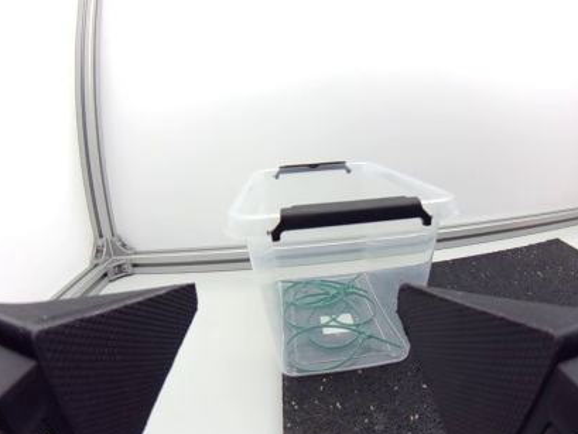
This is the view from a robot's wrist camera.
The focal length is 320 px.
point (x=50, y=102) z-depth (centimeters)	43
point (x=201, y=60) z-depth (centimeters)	55
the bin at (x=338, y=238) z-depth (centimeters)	24
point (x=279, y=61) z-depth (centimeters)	55
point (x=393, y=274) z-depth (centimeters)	26
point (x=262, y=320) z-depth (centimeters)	43
